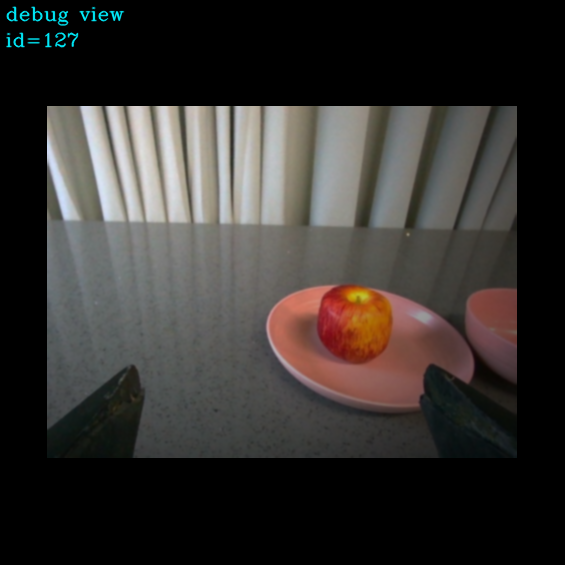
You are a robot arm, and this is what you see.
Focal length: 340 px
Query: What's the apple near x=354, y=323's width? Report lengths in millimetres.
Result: 67
